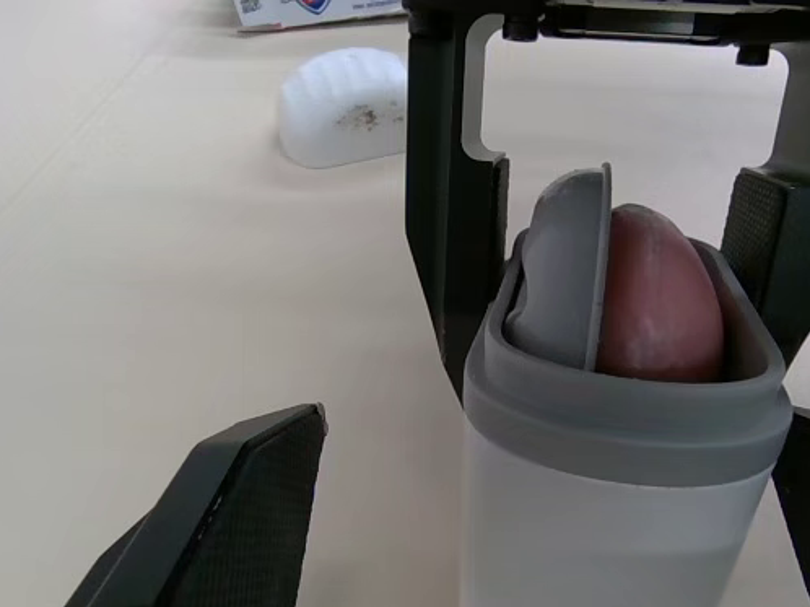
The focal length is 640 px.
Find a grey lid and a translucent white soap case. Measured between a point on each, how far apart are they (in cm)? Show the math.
Grey lid: pixel (561, 261), depth ≈ 8.1 cm
Translucent white soap case: pixel (342, 111), depth ≈ 23.3 cm
Difference in the image plane ≈ 10.7 cm
Depth difference = 23.3 − 8.1 = 15.2 cm
Straight-line distance = √(difference in the image plane² + depth difference²) = √(10.7² + 15.2²) = 18.6 cm
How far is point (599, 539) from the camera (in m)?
0.076
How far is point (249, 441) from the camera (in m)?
0.075
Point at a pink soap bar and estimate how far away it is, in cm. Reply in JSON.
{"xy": [659, 295], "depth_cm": 8.0}
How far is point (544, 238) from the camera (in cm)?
8.3
